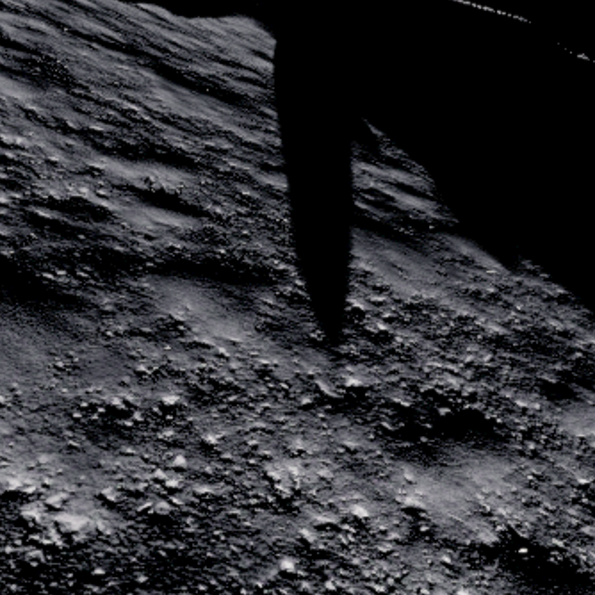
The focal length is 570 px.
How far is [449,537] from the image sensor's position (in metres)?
3.37

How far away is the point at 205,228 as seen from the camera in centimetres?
531

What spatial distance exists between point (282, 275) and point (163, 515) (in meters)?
2.52

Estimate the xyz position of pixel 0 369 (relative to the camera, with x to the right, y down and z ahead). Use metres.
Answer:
(-1.57, 0.36, 3.33)

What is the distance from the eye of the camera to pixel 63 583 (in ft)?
8.49

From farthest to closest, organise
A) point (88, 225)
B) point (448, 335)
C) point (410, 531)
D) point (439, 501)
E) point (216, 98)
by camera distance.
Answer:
point (216, 98)
point (448, 335)
point (88, 225)
point (439, 501)
point (410, 531)

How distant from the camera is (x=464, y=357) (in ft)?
16.3

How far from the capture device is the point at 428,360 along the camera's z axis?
475 cm

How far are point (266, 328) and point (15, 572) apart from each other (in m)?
2.19

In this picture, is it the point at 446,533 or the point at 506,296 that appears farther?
the point at 506,296

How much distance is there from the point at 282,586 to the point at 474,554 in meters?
1.16

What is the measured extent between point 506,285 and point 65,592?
5423 millimetres

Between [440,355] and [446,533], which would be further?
[440,355]

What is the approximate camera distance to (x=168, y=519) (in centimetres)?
294

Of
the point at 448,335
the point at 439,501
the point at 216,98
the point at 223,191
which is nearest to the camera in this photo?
the point at 439,501

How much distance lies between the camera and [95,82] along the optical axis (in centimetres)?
750

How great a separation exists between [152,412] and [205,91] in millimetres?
6748

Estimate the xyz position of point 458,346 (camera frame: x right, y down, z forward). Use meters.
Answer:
(1.46, 0.42, 5.10)

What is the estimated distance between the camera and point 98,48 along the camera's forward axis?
29.0ft

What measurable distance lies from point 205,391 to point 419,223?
4491 millimetres

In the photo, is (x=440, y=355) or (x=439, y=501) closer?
(x=439, y=501)

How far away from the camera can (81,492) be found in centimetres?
292

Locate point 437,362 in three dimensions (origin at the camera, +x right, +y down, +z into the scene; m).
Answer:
(1.18, 0.52, 4.78)
